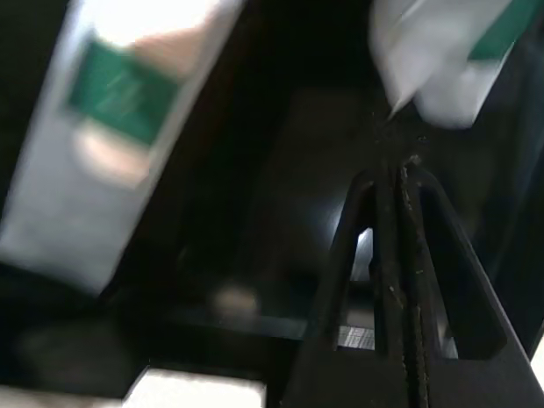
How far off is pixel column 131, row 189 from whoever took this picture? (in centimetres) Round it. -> 19 cm.
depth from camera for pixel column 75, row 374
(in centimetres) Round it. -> 19 cm.
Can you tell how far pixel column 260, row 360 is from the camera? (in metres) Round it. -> 0.20 m.
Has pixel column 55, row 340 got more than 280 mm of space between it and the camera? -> No.
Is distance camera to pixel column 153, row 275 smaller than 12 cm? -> No.
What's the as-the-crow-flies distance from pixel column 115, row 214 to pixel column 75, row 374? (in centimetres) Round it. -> 5 cm.
